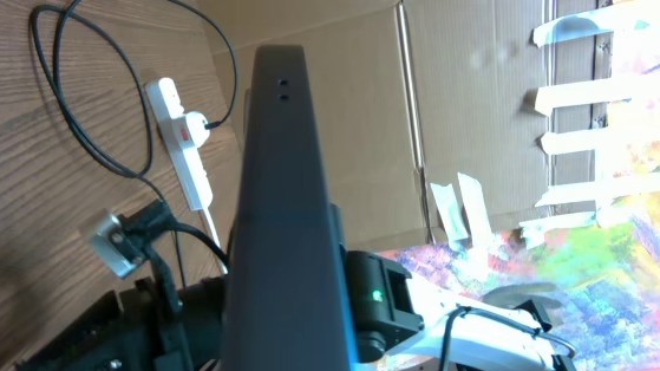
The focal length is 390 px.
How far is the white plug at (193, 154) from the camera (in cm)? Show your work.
Real span ≈ 20.2 cm
Endpoints: (166, 78), (211, 201)
Apparent span = √((211 - 166)² + (201 - 78)²) = 131 px
Depth = focal length · real span / apparent span = 390 · 20.2 / 131 = 60.1 cm
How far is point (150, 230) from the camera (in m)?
0.25
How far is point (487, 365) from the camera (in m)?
0.09
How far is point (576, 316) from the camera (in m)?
1.11
